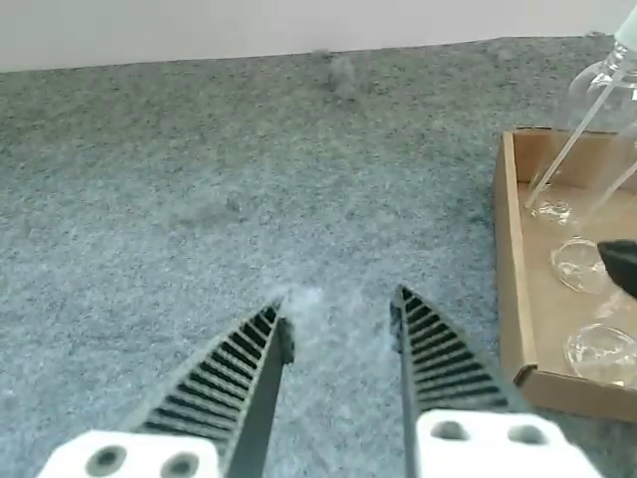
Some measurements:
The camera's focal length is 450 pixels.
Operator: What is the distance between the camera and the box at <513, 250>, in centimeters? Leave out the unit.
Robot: 21.6
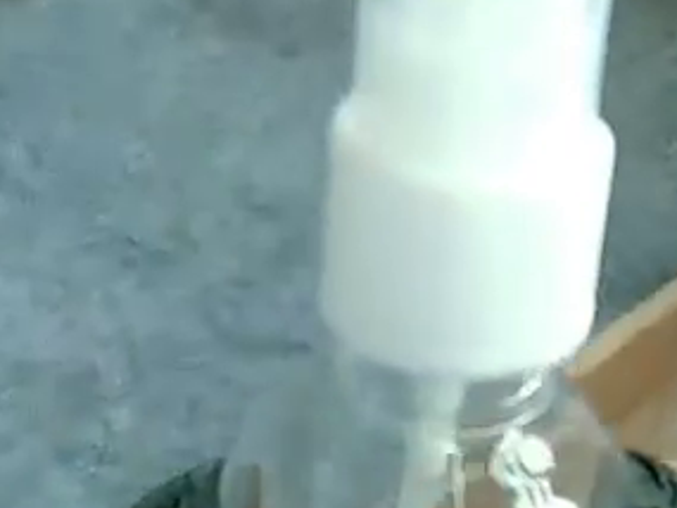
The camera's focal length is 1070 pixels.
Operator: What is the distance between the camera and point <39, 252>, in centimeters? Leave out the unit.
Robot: 30.1
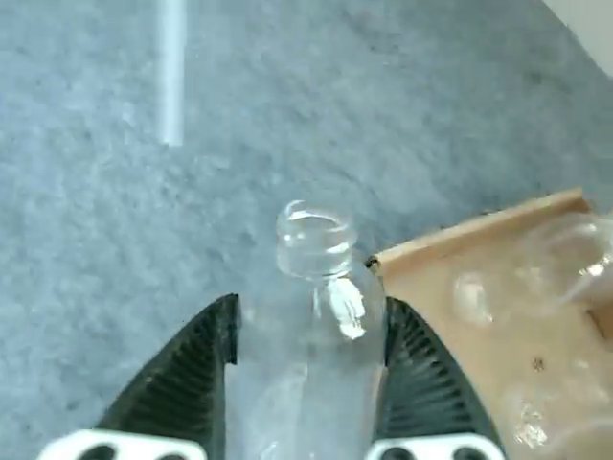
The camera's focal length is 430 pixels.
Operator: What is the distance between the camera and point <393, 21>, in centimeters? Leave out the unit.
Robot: 34.2
